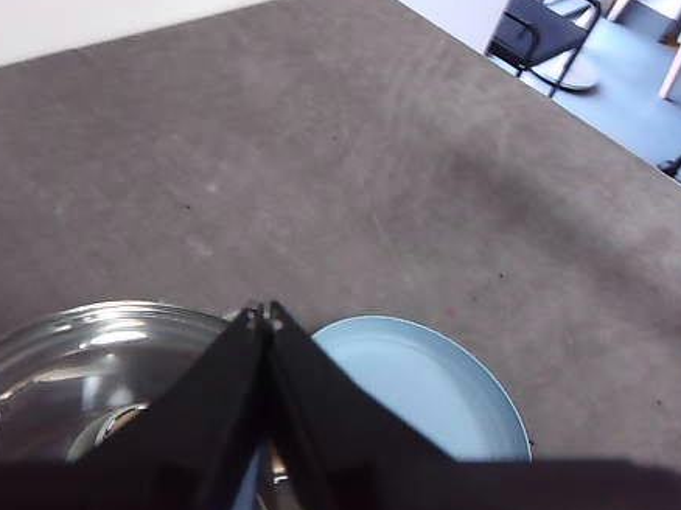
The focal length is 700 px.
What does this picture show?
A black gripper is above a grey-brown tabletop with a shiny metal bowl or pot and a light blue round dish, and a chair is visible on a blue floor in the background.
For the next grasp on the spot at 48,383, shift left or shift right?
left
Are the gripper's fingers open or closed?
The gripper looks closed, with its finger tips together.
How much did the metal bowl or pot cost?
Can't tell from the photo.
